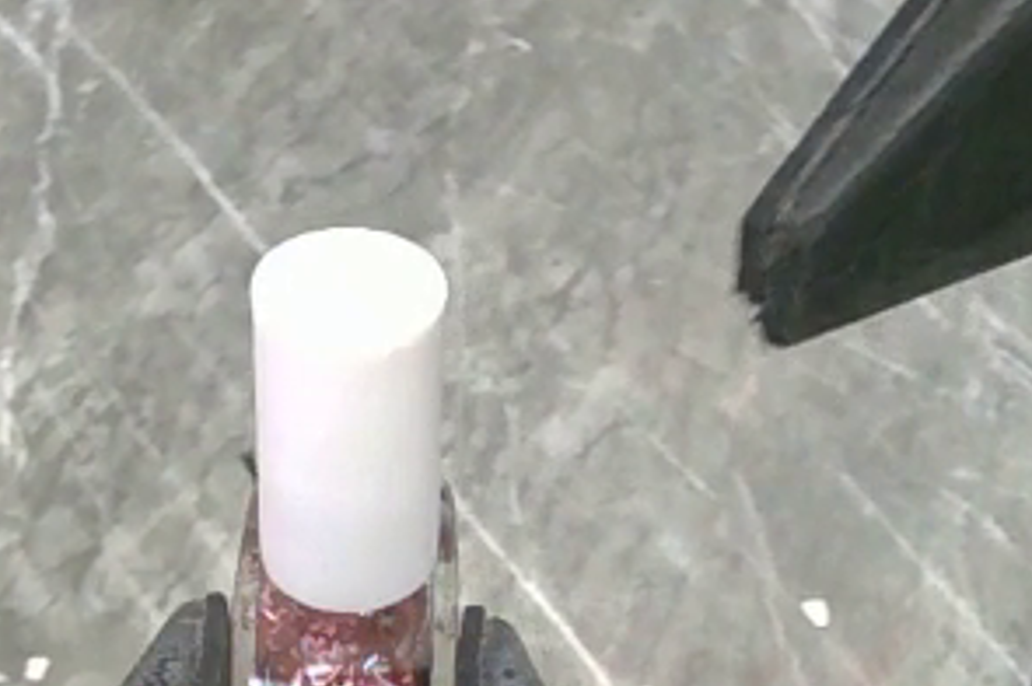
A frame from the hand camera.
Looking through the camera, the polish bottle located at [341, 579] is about 0.129 m away.
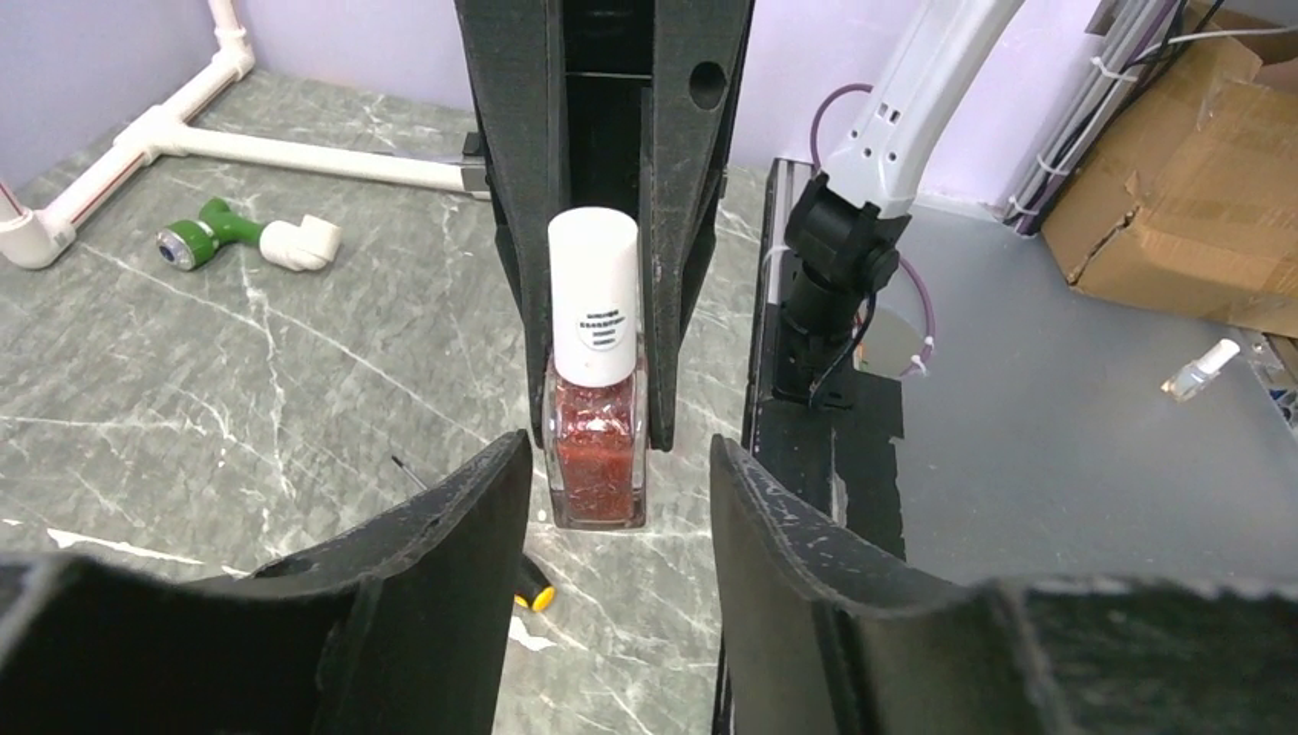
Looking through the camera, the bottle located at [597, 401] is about 0.126 m away.
